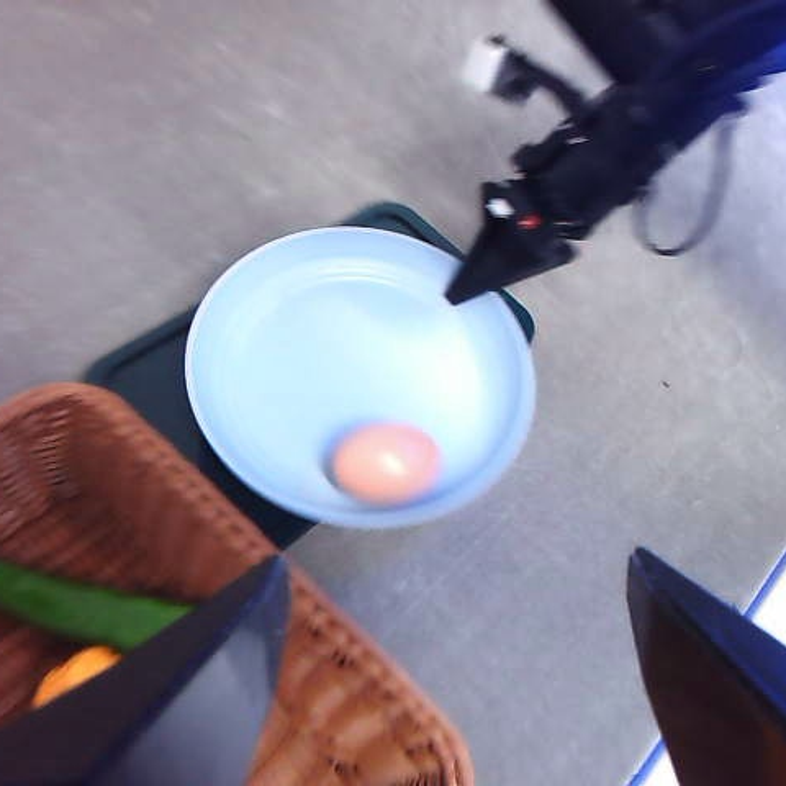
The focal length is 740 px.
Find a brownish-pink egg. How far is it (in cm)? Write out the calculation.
Pixel: (385, 462)
Endpoints: (331, 464), (439, 464)
Span in the image = 439 - 331 = 108 px
Physical span ≈ 6.3 cm
Depth = focal length · physical span / span in the image = 740 · 6.3 / 108 = 43.2 cm
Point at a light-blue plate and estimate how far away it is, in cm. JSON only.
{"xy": [329, 334], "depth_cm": 49.6}
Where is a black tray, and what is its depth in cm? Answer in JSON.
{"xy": [141, 372], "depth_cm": 46.5}
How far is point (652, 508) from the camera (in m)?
0.494
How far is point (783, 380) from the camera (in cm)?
57.9
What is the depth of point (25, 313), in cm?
47.6
